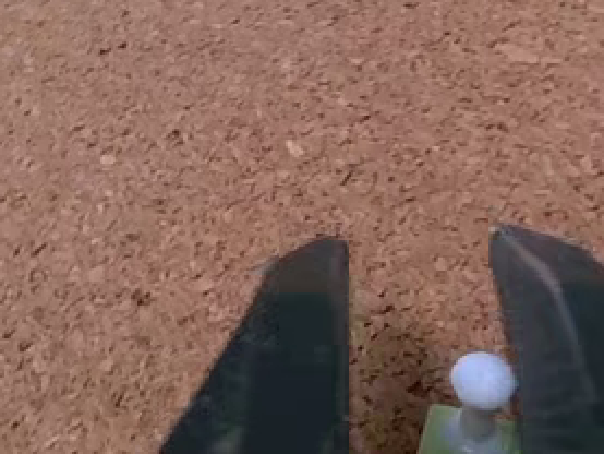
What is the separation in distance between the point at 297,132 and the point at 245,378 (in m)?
0.076

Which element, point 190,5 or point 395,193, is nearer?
point 395,193

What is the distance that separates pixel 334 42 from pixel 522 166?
0.049 metres

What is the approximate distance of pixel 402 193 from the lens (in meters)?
0.128

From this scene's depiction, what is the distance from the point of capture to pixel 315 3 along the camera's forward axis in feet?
0.554

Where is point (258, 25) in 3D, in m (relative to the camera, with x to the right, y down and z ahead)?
(-0.009, -0.040, 0.170)

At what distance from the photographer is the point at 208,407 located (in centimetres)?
7.4

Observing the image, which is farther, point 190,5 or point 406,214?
point 190,5

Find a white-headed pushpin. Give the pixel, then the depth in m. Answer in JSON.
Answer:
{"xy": [476, 387], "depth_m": 0.087}

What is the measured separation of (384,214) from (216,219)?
2.7 cm

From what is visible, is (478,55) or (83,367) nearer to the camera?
(83,367)

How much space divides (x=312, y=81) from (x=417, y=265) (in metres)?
0.048

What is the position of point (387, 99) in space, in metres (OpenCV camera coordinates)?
(0.014, -0.022, 0.143)

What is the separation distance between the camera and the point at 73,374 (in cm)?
12.3

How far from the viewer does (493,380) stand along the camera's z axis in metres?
0.087

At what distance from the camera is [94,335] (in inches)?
5.00

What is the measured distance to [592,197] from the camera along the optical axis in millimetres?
118

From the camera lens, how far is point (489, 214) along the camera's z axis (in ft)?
0.397
